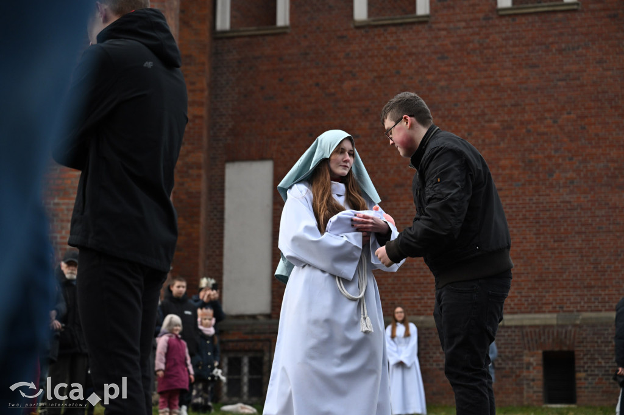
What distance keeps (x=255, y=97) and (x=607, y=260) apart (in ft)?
28.8

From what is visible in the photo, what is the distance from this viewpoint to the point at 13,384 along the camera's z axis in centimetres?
160

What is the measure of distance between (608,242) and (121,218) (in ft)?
49.6

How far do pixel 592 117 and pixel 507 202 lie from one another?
2.61 metres

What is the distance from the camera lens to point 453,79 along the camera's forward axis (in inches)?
677

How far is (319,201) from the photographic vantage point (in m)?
5.03

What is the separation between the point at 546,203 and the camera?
16469 mm

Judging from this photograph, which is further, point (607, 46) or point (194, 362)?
point (607, 46)

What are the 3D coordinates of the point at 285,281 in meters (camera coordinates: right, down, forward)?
(-0.19, 0.52, 5.37)

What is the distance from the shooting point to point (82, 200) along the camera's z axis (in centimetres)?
286

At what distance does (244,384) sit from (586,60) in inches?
414

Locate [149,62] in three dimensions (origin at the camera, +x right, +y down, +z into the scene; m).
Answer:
(-0.65, -0.58, 3.04)

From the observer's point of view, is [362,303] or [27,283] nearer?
[27,283]

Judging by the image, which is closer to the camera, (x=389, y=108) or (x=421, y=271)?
(x=389, y=108)

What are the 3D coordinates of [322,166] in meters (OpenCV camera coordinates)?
(0.07, -0.28, 5.15)

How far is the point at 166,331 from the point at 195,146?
7961 millimetres

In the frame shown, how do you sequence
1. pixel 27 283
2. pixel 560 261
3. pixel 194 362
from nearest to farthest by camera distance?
pixel 27 283 → pixel 194 362 → pixel 560 261

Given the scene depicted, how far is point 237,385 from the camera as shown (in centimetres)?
1736

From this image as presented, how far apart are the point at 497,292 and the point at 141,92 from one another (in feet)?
7.77

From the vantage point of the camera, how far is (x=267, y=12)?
19.1 metres

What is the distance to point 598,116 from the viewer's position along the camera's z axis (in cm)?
1656

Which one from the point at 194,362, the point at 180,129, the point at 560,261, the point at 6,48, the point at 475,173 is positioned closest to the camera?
the point at 6,48

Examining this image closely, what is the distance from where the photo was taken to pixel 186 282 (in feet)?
56.3
